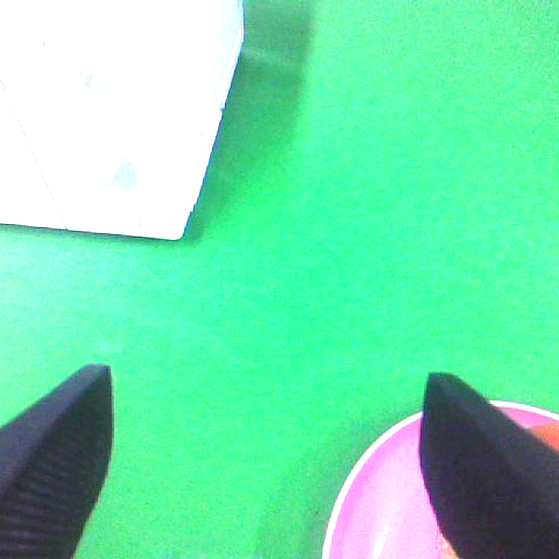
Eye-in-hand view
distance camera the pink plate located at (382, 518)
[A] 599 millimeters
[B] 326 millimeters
B
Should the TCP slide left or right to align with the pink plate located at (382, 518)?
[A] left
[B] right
B
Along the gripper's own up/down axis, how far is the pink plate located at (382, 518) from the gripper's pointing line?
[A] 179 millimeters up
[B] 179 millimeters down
B
